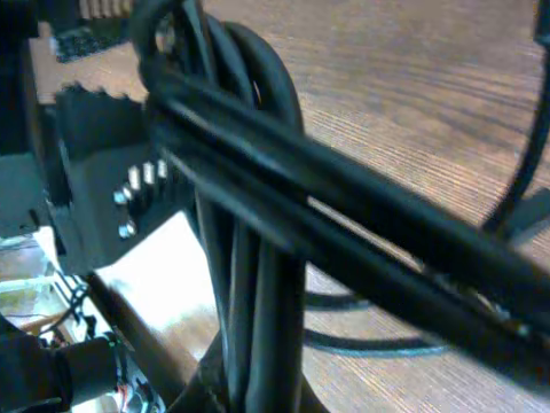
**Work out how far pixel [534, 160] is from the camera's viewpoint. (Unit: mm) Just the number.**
198

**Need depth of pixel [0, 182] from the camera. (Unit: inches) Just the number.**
3.9

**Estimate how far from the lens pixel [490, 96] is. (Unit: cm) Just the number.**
21.4

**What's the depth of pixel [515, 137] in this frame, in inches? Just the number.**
8.2

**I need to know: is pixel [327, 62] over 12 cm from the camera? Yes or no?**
yes

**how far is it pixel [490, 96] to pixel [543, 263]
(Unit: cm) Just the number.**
9.4

